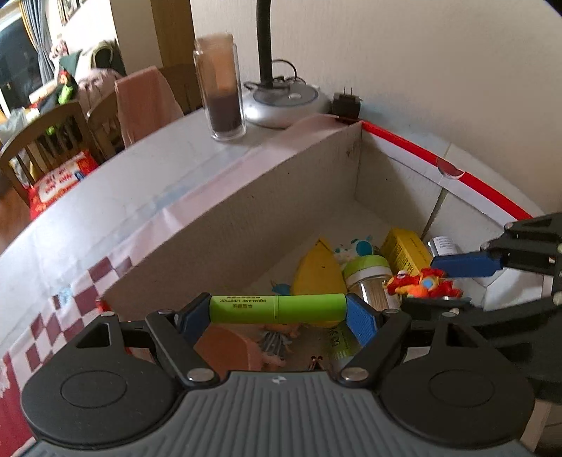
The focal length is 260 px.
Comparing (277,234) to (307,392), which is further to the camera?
(277,234)

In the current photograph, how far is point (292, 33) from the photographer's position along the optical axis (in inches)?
21.29

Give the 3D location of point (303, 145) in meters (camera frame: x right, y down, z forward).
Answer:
(0.039, -0.137, 0.391)

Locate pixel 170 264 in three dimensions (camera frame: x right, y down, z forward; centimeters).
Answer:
(-7.3, 2.1, 16.9)

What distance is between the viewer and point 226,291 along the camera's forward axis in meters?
0.230

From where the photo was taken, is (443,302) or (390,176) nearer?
(443,302)

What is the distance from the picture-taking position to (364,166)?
10.67 inches

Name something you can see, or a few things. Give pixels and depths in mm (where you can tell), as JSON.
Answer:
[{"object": "open cardboard box", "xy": [246, 218], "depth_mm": 202}, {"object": "green lipstick tube", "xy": [278, 308], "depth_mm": 138}, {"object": "checked tablecloth", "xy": [46, 327]}]

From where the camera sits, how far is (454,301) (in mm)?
124

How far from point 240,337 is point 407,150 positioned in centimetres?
21.3

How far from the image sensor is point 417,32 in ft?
1.153

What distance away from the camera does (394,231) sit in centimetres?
23.6

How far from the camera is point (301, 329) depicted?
0.217 metres

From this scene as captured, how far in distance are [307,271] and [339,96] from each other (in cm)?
35.9

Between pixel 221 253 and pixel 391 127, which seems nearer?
pixel 221 253

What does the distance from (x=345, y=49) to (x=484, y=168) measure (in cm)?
40.1

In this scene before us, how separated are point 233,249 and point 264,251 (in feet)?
0.126

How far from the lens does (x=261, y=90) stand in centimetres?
46.7
